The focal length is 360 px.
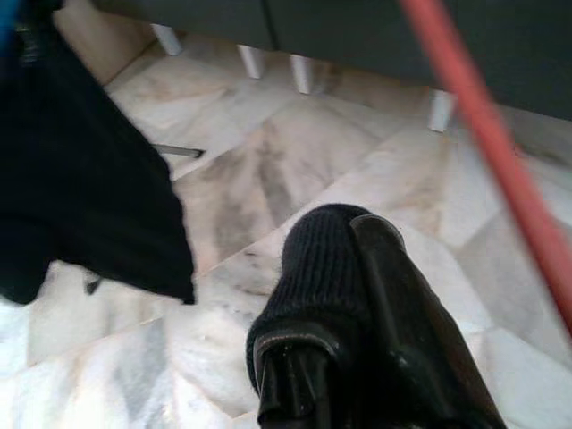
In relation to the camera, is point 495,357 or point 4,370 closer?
point 495,357

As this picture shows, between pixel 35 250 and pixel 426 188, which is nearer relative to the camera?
pixel 35 250

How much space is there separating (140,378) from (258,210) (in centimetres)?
45.3

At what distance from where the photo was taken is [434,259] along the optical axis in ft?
2.451

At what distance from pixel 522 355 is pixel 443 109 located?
0.530 meters

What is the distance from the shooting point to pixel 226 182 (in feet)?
3.209

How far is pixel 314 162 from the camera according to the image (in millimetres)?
942

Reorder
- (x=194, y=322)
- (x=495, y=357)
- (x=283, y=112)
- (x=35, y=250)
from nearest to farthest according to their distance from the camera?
(x=35, y=250), (x=495, y=357), (x=194, y=322), (x=283, y=112)

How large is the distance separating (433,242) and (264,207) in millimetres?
400

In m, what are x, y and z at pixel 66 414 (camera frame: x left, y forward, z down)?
(0.470, 0.764, 0.433)

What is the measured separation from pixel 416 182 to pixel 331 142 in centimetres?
24.8

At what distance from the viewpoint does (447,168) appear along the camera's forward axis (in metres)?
0.841

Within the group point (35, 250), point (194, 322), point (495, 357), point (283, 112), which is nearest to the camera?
point (35, 250)

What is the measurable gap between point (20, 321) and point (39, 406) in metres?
0.232

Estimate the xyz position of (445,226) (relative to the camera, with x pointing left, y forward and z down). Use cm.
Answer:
(-33.9, 77.7, 3.5)

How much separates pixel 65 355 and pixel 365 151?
2.840 ft

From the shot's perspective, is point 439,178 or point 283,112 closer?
point 439,178

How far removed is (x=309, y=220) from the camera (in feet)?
0.271

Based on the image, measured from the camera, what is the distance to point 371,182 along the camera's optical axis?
868 millimetres

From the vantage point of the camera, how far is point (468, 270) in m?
0.722

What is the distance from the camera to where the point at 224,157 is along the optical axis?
1.029 m

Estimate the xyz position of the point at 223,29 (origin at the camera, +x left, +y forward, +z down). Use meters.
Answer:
(0.161, 0.912, -0.456)

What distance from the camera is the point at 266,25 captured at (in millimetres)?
817
